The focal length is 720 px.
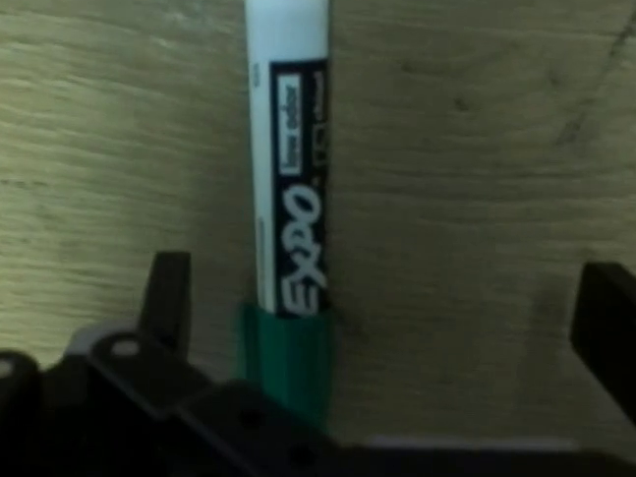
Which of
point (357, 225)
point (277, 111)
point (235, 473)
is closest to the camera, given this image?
point (235, 473)

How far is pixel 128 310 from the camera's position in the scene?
18.9cm

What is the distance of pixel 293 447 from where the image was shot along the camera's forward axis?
8.7 cm

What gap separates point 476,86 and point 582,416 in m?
0.094

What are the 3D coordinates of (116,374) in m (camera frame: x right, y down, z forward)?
(-0.030, 0.021, 0.107)

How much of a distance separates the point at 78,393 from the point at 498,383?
0.406 feet

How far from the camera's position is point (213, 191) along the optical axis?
0.180m

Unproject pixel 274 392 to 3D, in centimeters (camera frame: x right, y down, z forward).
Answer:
(-1.1, 3.9, 18.5)

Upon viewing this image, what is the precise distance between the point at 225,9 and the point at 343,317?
0.274ft

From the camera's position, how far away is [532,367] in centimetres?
19.8

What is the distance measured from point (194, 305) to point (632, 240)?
11.1 cm

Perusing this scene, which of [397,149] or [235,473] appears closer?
[235,473]

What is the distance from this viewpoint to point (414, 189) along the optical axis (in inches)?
7.16

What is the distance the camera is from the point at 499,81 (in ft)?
0.573

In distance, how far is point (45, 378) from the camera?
0.111m

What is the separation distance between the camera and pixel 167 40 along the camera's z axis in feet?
0.552

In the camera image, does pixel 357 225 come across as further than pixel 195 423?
Yes

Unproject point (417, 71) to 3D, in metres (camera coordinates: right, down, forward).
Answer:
(0.023, -0.040, 0.173)

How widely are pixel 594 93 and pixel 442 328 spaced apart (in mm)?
68

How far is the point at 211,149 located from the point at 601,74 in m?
0.093

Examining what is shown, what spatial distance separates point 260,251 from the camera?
0.584 feet

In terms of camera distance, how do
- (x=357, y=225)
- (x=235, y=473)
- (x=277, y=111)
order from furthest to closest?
(x=357, y=225) → (x=277, y=111) → (x=235, y=473)

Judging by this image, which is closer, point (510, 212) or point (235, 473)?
point (235, 473)
